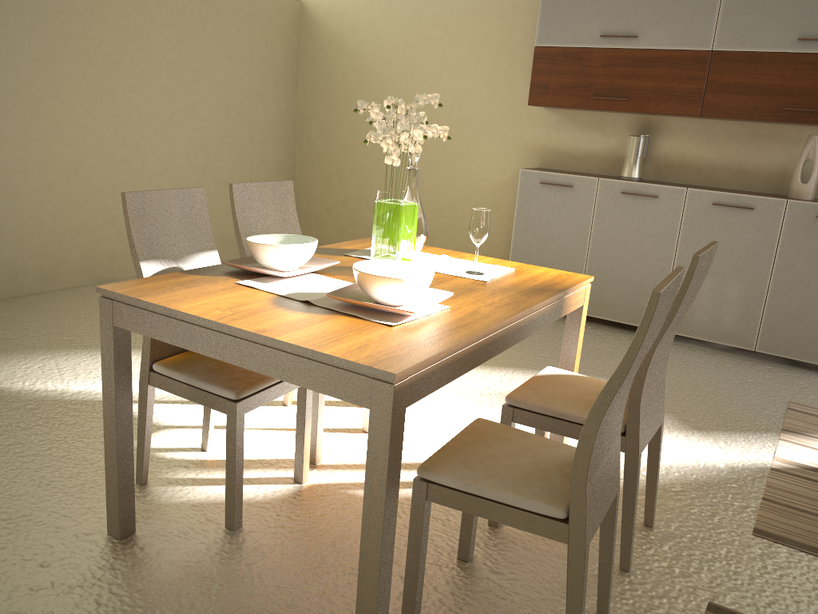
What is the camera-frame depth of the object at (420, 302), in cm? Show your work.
Opposite edges: (326, 295), (440, 302)
True span across the line of sight ≈ 32.8 cm
Span in pixels = √((440 - 326)² + (302 - 295)²) = 114 px
Focal length ≈ 710 px
Distance = focal length · true span / span in pixels = 710 · 32.8 / 114 = 204.3 cm
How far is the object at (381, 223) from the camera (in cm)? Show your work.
Opposite edges: (379, 190), (374, 256)
True span across the line of sight ≈ 26.3 cm
Span in pixels = √((379 - 374)² + (256 - 190)²) = 66 px
Distance = focal length · true span / span in pixels = 710 · 26.3 / 66 = 282.9 cm
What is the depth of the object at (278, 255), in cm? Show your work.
Opposite edges: (247, 244), (317, 244)
True span across the line of sight ≈ 23.2 cm
Span in pixels = 317 - 247 = 70 px
Distance = focal length · true span / span in pixels = 710 · 23.2 / 70 = 235.3 cm
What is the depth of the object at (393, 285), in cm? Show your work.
Opposite edges: (352, 272), (433, 275)
True span across the line of sight ≈ 23.2 cm
Span in pixels = √((433 - 352)² + (275 - 272)²) = 81 px
Distance = focal length · true span / span in pixels = 710 · 23.2 / 81 = 203.4 cm
